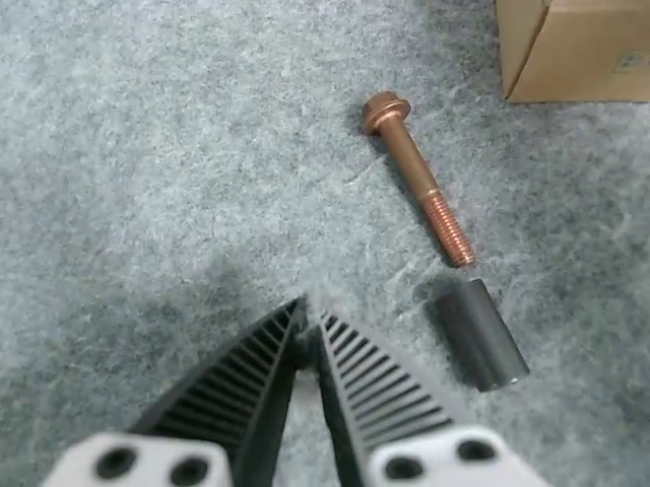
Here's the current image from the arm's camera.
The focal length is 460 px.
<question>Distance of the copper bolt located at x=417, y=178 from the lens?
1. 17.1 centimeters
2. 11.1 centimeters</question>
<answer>1. 17.1 centimeters</answer>
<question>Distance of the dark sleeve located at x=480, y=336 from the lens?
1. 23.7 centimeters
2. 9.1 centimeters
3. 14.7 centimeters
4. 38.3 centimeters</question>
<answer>3. 14.7 centimeters</answer>
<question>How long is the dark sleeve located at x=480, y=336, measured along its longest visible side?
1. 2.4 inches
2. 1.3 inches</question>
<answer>2. 1.3 inches</answer>
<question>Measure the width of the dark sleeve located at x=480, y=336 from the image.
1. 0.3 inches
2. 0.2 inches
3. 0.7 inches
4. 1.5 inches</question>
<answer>3. 0.7 inches</answer>
